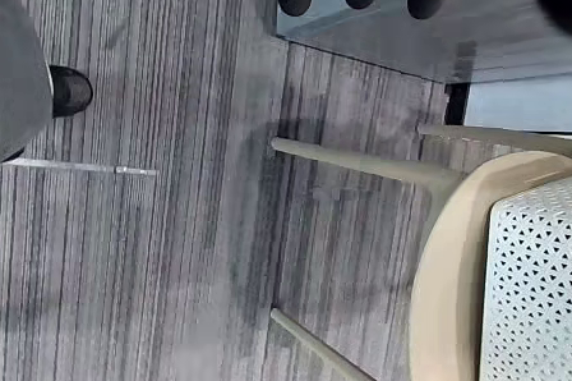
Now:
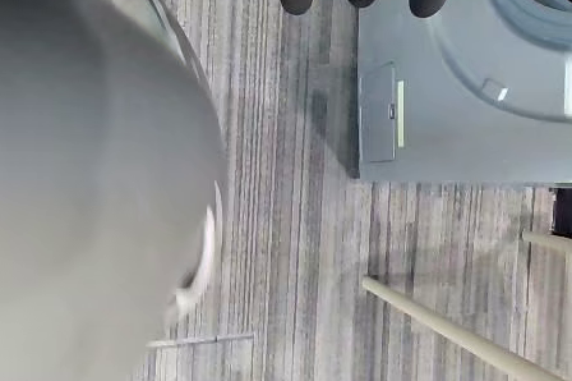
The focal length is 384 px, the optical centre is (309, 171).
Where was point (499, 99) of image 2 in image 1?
out of view
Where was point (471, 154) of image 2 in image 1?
out of view
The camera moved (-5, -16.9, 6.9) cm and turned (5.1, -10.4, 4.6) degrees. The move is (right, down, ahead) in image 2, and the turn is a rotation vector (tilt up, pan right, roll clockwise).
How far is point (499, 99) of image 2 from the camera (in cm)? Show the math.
Same point in image 1: out of view, so can't triangulate
Estimated depth ≈ 39.0 cm
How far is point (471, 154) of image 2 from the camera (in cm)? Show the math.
Same point in image 1: out of view, so can't triangulate
Estimated depth ≈ 42.4 cm
